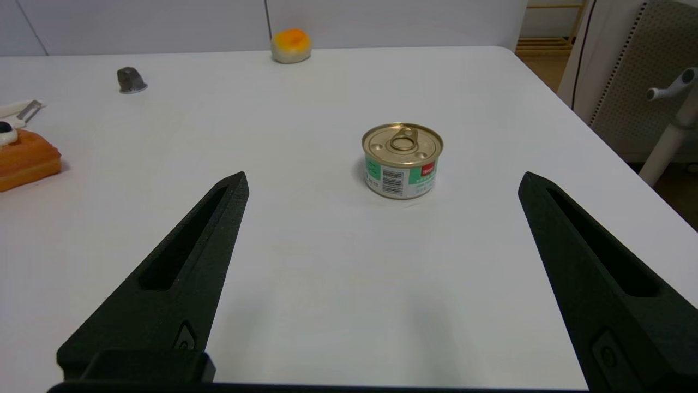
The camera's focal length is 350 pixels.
Prompt: How broad is the sealed tin can, in cm? Round it. Don't use digits.
Response: six centimetres

